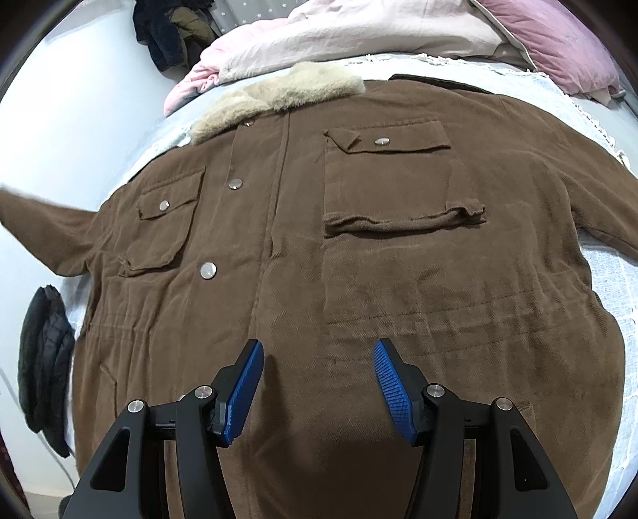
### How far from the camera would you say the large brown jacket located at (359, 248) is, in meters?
around 0.156 m

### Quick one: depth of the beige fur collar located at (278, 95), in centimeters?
around 25.4 cm

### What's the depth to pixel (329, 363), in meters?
around 0.133 m

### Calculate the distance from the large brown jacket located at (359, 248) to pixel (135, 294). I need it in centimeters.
around 23.5 cm

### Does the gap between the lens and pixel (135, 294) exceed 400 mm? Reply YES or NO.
NO

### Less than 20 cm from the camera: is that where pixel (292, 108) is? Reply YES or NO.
NO

